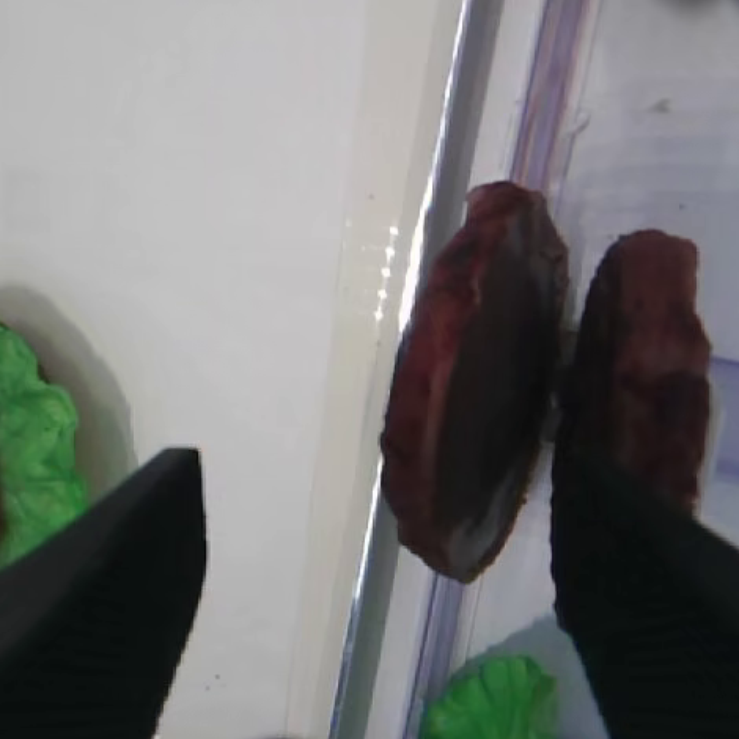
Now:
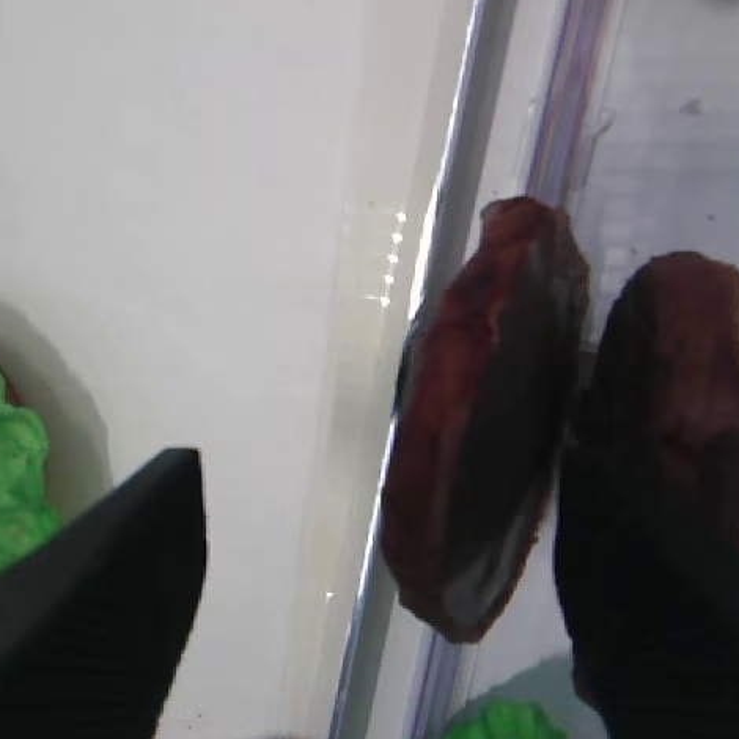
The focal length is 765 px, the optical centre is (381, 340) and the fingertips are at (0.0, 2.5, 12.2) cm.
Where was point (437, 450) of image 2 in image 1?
[428, 393]
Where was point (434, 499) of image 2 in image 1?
[426, 436]
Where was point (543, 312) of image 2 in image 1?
[523, 283]
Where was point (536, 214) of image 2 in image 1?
[515, 194]
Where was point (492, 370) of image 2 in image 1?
[475, 327]
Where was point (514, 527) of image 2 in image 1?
[504, 482]
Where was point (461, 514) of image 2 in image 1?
[451, 454]
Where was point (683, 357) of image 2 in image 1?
[640, 313]
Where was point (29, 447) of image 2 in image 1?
[60, 421]
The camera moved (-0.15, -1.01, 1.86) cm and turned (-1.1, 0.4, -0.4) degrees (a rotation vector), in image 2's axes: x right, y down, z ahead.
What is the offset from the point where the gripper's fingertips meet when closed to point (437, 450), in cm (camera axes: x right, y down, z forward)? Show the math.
Match in image 1: (428, 393)
Lens distortion: small
With the camera's turn undone = (428, 393) rotated by (1.1, -0.4, 0.4) degrees = (422, 379)
Parallax in y = 379 - 450 = -71 px
Pixels from centre = 379 - 340 = 39 px
Depth = (focal length × move down - pixels from centre × move ahead) / parallax = (765 × (-1.01) - 39 × 1.86) / (-71) = (-772.65 - 72.54) / (-71) = -845.19 / (-71) = 11.9 cm
Right of the camera = (x - centre x) × depth / focal length = (437 - 381) × 11.9 / 765 = 0.9 cm
Down from the camera = (y - centre y) × depth / focal length = (450 - 340) × 11.9 / 765 = 1.7 cm
From the fingertips = (right, down, depth) - fingertips = (0.9, 1.7, 11.9) - (0.0, 2.5, 12.2) = (0.9, -0.8, -0.3) cm
Would the fingertips close on that exact spot? yes
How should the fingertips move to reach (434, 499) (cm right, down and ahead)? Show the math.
Match in image 1: (426, 436)
Lens distortion: small
With the camera's turn undone = (426, 436) rotated by (1.1, -0.4, 0.4) degrees = (420, 421)
Parallax in y = 421 - 499 = -78 px
Pixels from centre = 421 - 340 = 81 px
Depth = (focal length × move down - pixels from centre × move ahead) / parallax = (765 × (-1.01) - 81 × 1.86) / (-78) = (-772.65 - 150.66) / (-78) = -923.31 / (-78) = 11.8 cm
Right of the camera = (x - centre x) × depth / focal length = (434 - 381) × 11.8 / 765 = 0.8 cm
Down from the camera = (y - centre y) × depth / focal length = (499 - 340) × 11.8 / 765 = 2.5 cm
From the fingertips = (right, down, depth) - fingertips = (0.8, 2.5, 11.8) - (0.0, 2.5, 12.2) = (0.8, 0.0, -0.4) cm
Would the fingertips close on that exact spot? yes
